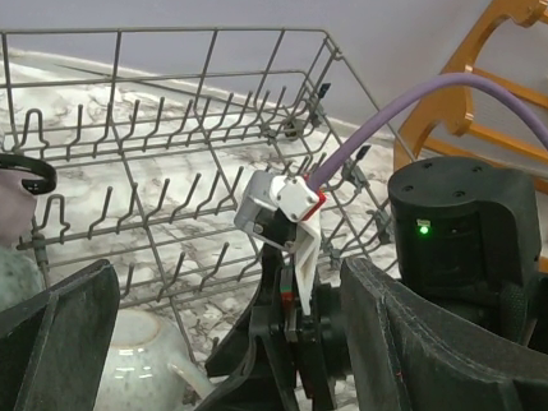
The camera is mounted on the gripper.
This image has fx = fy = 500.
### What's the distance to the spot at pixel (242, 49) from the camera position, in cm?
Its depth is about 69.2 cm.

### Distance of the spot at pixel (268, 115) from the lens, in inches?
Maybe 29.2 in.

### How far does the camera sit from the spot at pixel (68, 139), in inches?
Around 23.8 in.

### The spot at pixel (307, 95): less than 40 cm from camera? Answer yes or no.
No.

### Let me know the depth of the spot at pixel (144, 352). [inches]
About 14.1 in from the camera.

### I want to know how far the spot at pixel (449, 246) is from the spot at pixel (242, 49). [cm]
~51.0 cm

